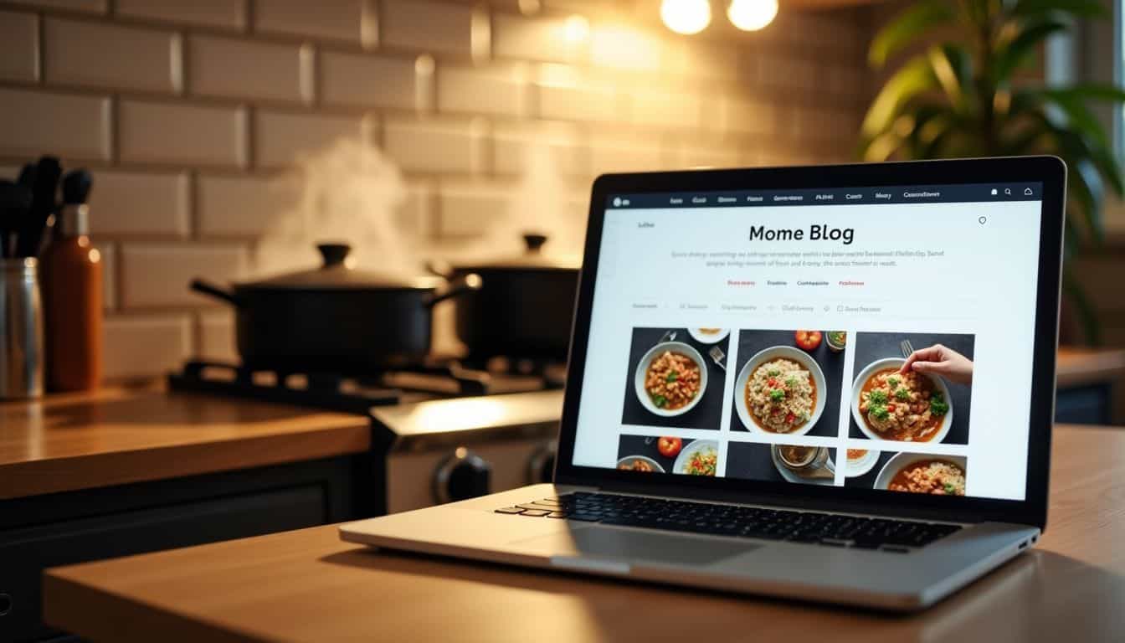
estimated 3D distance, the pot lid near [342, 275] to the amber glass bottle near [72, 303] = 0.29 m
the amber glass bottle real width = 0.06 m
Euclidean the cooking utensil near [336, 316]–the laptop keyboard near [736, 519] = 0.81 m
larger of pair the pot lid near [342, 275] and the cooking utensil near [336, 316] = The cooking utensil
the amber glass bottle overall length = 0.20 m
